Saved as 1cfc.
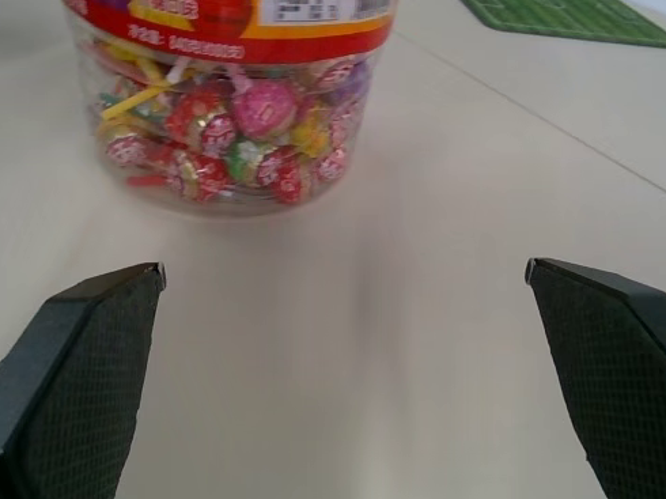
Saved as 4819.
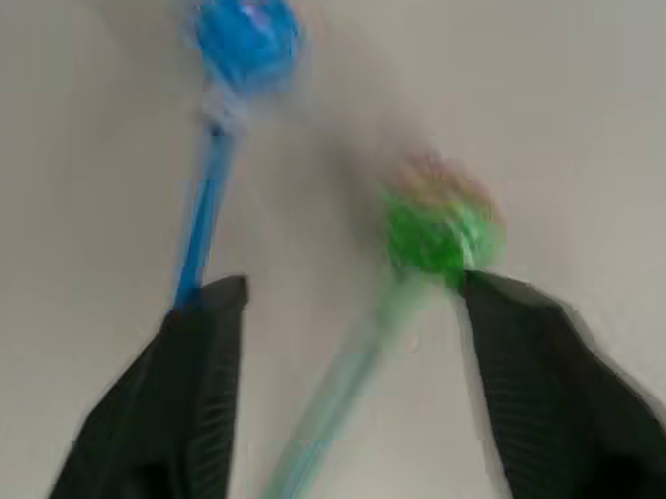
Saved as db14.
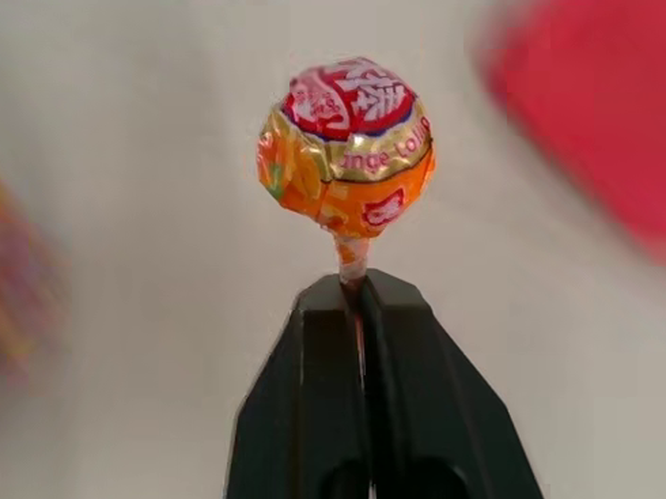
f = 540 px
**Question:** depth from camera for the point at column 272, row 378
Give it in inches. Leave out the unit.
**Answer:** 2.7

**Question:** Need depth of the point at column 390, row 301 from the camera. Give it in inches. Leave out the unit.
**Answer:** 3.3

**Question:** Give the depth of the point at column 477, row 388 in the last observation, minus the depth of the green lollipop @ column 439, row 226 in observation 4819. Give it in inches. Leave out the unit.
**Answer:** -1.3

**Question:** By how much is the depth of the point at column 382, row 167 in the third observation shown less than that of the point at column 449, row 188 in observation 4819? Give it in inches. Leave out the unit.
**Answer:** 1.0

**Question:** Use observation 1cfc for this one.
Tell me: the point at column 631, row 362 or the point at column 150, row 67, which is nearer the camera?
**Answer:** point at column 631, row 362

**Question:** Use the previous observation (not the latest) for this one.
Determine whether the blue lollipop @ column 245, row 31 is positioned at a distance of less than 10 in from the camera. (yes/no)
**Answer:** yes

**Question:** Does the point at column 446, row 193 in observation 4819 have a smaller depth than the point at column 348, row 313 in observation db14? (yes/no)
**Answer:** no

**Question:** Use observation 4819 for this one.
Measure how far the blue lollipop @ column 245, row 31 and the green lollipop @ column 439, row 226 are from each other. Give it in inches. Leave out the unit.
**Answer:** 2.1

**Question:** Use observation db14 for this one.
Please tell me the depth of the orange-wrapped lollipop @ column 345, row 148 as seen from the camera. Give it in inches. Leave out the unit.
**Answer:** 3.3

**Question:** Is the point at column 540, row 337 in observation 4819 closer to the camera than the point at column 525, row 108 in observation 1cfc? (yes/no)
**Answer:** yes

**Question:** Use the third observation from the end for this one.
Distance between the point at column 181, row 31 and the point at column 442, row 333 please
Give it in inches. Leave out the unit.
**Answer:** 5.1

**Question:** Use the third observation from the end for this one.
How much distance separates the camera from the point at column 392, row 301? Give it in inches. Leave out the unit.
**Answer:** 7.8

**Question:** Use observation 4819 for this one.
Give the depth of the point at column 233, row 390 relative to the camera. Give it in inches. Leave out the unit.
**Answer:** 3.3

